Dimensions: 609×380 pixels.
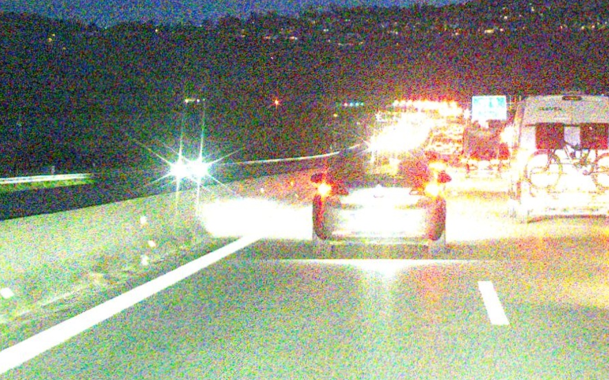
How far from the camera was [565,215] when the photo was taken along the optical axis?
43.7 m

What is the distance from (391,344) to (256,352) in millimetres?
1283

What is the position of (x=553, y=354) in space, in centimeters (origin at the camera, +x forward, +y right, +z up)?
(1739, 184, -121)

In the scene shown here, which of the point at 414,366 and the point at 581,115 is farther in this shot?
the point at 581,115

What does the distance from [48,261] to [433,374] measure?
23.8ft

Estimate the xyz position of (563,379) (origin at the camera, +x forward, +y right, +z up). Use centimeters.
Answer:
(1556, 171, -125)

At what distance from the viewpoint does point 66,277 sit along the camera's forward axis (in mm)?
22821

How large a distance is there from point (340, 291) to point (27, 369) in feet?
27.9

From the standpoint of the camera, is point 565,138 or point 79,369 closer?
point 79,369

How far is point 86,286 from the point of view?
23.4 metres

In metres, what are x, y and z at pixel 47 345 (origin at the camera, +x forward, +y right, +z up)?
(18.01, -1.95, -1.17)

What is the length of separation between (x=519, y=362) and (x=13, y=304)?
16.8 ft

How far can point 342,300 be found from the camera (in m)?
23.2

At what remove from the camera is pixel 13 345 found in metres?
18.0

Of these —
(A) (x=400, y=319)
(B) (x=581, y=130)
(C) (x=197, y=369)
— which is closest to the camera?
(C) (x=197, y=369)

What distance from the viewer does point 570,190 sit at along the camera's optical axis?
4218cm

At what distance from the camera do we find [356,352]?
17.7 metres

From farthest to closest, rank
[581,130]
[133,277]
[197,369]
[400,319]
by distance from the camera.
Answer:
[581,130]
[133,277]
[400,319]
[197,369]

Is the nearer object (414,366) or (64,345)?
(414,366)

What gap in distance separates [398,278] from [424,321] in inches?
259

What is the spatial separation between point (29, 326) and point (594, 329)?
470 centimetres

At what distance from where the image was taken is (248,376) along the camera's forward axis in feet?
51.4

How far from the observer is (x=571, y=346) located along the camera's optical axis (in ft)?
59.4
